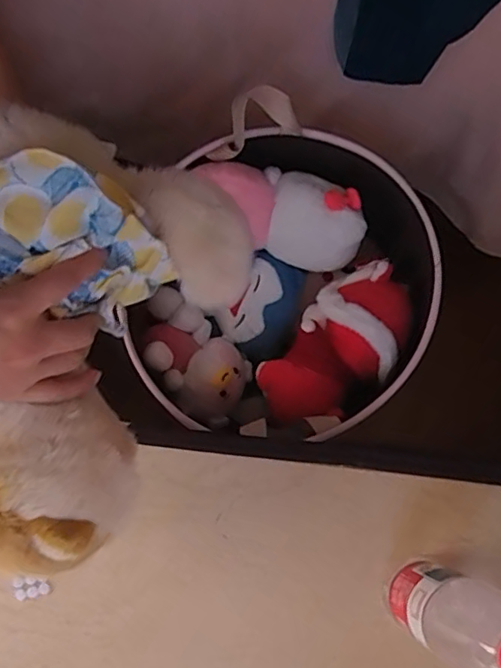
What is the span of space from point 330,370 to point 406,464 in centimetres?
14.3

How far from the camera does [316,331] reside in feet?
2.12

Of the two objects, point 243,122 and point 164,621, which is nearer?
point 164,621

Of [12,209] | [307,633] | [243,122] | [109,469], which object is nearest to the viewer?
[12,209]

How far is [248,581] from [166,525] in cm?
9.1

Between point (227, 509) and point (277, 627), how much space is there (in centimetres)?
11.3

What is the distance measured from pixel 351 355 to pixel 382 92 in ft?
1.23

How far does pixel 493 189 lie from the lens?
86.4 centimetres

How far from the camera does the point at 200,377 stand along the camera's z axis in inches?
26.80

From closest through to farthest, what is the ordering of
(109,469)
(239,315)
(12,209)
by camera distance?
(12,209) → (109,469) → (239,315)

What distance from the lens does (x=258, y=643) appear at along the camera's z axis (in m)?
0.48

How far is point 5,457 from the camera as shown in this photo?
0.32 metres

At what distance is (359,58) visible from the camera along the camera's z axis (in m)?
0.78

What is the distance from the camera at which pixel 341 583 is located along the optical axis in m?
0.50

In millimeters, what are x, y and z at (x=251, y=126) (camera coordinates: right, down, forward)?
(0, -226, 646)

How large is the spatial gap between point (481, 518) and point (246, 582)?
0.732ft

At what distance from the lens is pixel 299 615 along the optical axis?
489mm

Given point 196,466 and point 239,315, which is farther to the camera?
point 239,315

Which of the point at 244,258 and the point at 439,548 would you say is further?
the point at 439,548

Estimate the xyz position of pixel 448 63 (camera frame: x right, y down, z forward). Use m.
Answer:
(0.248, -0.337, 0.753)

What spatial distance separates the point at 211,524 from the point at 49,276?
11.61 inches

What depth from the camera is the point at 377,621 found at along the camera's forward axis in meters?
0.48

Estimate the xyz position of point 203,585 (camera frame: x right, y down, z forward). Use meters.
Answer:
(-0.043, 0.231, 0.500)
